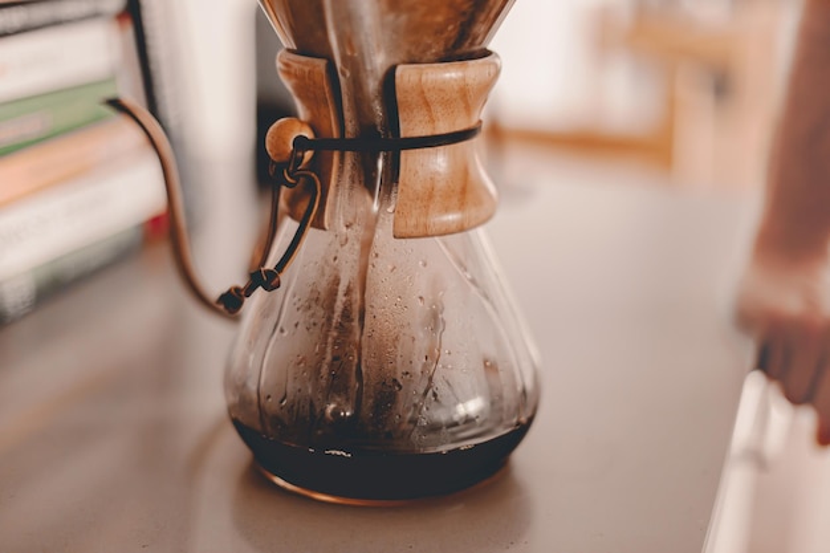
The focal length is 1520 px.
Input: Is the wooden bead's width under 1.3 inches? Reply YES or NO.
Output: YES
